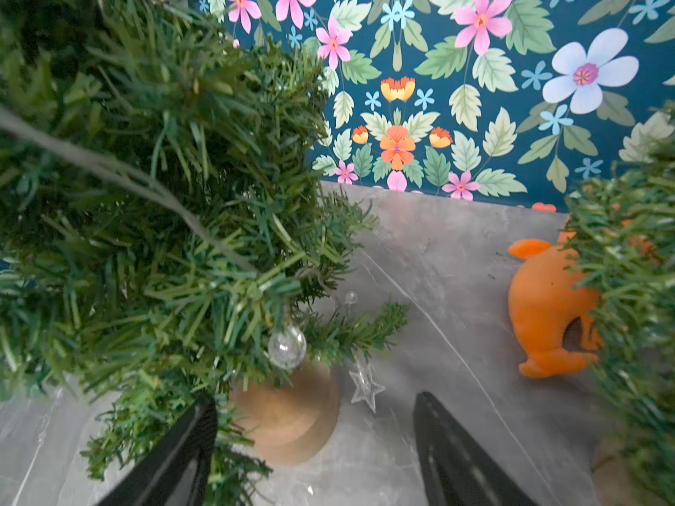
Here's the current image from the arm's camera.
forward gripper travel left to the orange toy: 17.5cm
Up/down to aim the fingers at the tan pot seen at 289,415 (camera frame): down
L/R offset from the jaws to the orange toy: right by 24.1cm
